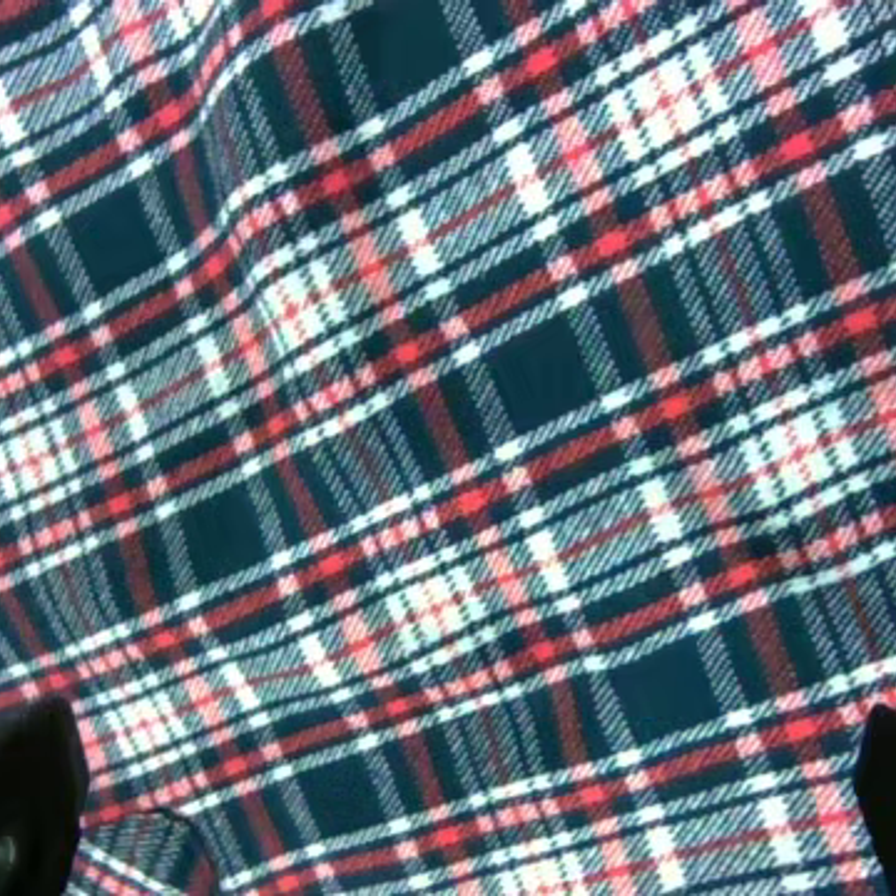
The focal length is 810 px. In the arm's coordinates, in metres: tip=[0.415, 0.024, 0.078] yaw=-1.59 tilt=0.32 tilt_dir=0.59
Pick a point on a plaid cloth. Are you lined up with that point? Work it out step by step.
Plaid cloth: pixel (416, 389)
Spot straight below the gripper: (566, 541)
Offset right in the image ≈ -0.034 m
Offset up in the image ≈ 0.033 m
Image right, in the arm's axes = (cos(yaw), sin(yaw)) = (cos(-1.59), sin(-1.59)) = (-0.019, -1.000)
Image up, in the arm's axes = (-sin(yaw), cos(yaw)) = (1.000, -0.019)
Move = offset right × image right + offset up × image up = -0.034 × (-0.019, -1.000) + 0.033 × (1.000, -0.019) = (0.034, 0.033) m
Target = tip + move = (0.415, 0.024) + (0.034, 0.033) = (0.449, 0.057) m
Distance to move = √(0.034² + 0.033²) = 0.047 m
Lined up (within 0.02 m)? 0.047 ≥ 0.02, so no
